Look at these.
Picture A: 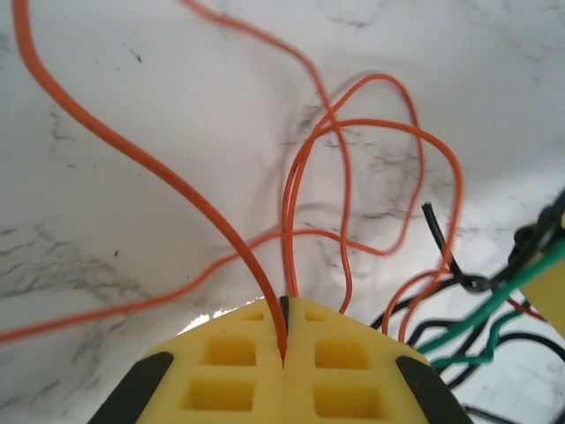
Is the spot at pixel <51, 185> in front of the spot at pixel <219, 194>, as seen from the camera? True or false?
true
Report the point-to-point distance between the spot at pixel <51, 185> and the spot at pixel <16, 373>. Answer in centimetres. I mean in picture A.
4.5
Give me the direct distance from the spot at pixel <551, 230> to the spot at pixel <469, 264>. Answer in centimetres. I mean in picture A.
9.5
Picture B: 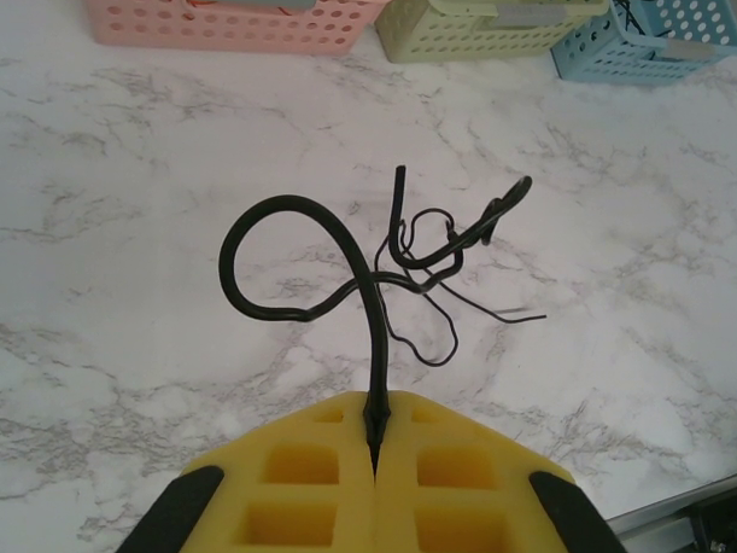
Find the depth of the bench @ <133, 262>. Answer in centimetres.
30.1
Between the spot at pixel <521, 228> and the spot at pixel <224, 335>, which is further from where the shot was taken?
spot at pixel <521, 228>
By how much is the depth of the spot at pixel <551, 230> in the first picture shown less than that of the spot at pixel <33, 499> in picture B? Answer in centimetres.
16.4
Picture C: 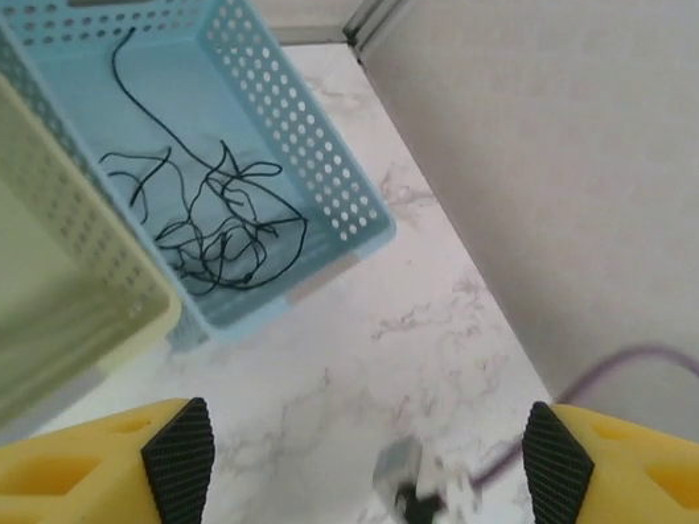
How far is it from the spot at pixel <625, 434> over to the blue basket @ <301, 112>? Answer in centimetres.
44.3
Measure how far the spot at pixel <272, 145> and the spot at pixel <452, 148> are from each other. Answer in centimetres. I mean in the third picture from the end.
9.7
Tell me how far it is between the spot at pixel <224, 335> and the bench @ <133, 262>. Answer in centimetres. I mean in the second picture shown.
7.4
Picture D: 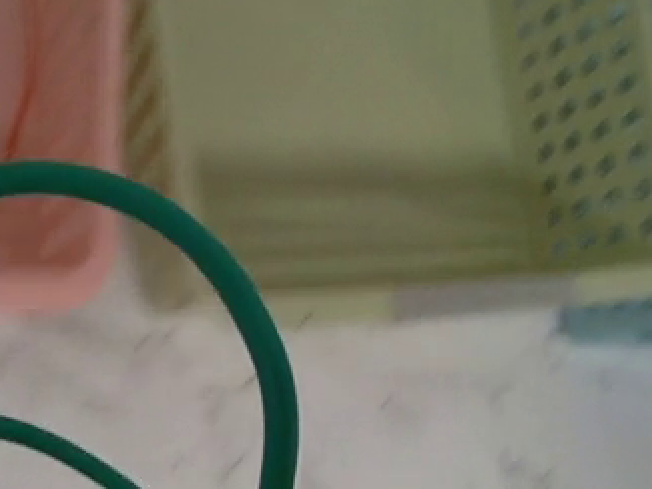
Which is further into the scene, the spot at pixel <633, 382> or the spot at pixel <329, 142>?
spot at pixel <633, 382>
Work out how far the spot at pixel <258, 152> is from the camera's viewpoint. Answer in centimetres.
32.5
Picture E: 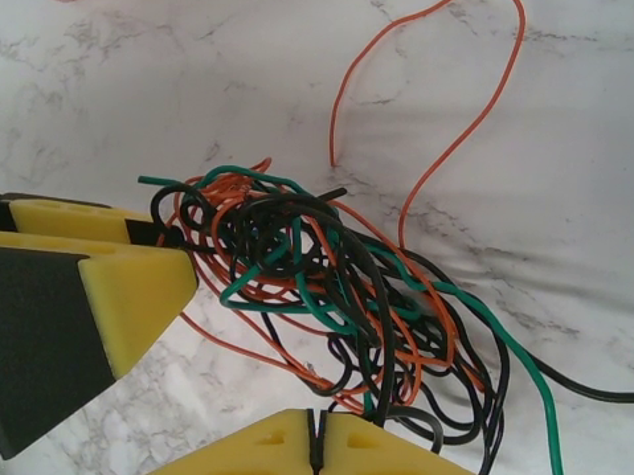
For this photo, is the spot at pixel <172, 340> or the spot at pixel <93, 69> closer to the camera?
spot at pixel <172, 340>
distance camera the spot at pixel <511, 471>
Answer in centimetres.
18.9
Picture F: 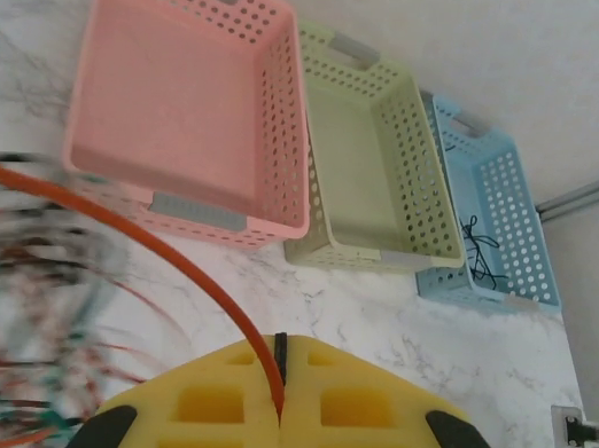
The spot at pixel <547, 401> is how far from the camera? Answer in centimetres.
68.1
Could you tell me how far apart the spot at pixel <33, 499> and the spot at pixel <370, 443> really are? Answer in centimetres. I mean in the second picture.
27.1
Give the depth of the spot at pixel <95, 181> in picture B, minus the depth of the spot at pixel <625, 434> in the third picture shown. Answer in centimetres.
22.8
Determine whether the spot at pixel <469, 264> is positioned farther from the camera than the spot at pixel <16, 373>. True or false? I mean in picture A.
true
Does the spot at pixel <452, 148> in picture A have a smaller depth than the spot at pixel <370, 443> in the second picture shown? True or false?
false
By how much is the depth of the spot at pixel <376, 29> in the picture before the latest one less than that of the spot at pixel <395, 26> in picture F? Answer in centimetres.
34.7
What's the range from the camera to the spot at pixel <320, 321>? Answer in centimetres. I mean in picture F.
47.8
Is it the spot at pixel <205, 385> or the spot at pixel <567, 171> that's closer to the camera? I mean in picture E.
spot at pixel <567, 171>
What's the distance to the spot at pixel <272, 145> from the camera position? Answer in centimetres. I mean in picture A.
10.8
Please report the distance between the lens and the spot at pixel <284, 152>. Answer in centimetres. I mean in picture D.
33.0
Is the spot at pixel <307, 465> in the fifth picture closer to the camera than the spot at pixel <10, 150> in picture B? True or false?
true
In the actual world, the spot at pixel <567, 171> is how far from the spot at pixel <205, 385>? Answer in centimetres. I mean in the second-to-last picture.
20.6
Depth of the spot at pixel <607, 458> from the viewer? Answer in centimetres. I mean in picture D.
38.8
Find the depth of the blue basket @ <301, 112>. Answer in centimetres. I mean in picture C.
47.8
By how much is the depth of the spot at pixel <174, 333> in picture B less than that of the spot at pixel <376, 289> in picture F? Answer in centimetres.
24.7
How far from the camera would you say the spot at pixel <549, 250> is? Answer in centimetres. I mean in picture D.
37.1
